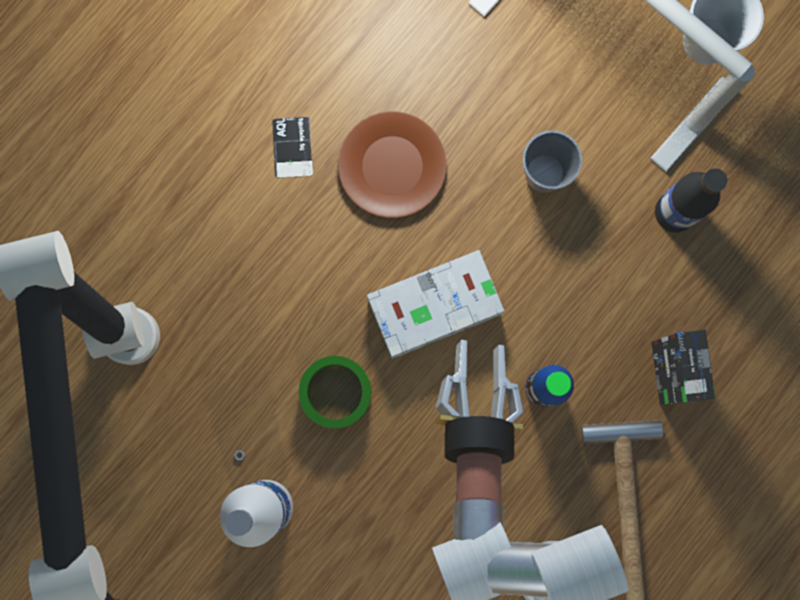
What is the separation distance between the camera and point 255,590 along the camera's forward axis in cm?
174.8

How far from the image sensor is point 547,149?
70.20 inches

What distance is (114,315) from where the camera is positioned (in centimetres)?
158.4

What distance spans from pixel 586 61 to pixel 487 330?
0.419m

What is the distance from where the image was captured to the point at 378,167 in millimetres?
1805

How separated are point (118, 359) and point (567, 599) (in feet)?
2.448

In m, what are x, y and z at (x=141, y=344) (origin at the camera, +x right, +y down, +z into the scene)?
(-0.342, 0.059, 1.659)

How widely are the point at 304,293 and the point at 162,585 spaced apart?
45.3cm

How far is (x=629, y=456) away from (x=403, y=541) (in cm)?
33.6

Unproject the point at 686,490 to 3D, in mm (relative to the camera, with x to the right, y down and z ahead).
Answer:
(402, 267, 1761)

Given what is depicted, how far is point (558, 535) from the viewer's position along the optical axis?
1755 millimetres

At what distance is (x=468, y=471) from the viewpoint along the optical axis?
4.711ft

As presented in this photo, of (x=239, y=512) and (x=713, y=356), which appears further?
(x=713, y=356)

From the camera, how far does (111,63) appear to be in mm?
1826

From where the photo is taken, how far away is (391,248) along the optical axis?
179.7 cm

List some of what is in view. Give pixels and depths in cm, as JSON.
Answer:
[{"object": "bottle", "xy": [549, 386], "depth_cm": 160.7}, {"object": "box", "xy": [435, 304], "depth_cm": 172.8}]

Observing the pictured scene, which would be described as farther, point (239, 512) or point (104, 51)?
point (104, 51)

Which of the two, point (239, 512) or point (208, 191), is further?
point (208, 191)
